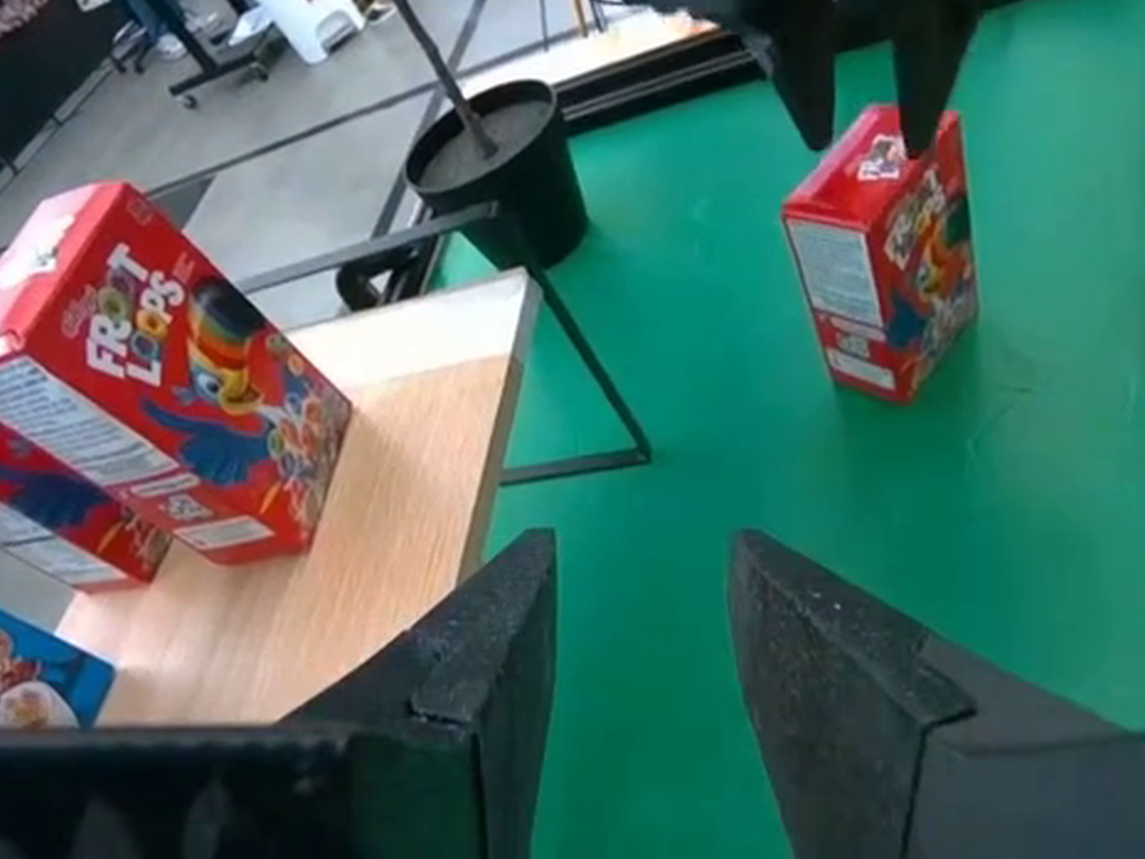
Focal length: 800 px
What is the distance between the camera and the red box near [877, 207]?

about 12.3 inches

